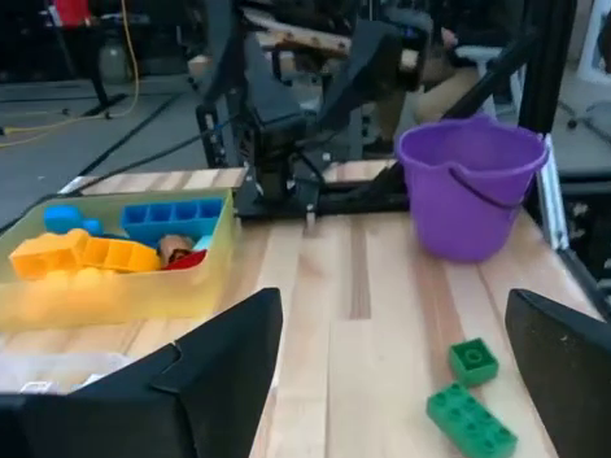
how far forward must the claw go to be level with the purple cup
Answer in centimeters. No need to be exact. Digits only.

31

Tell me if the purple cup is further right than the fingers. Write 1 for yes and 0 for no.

1

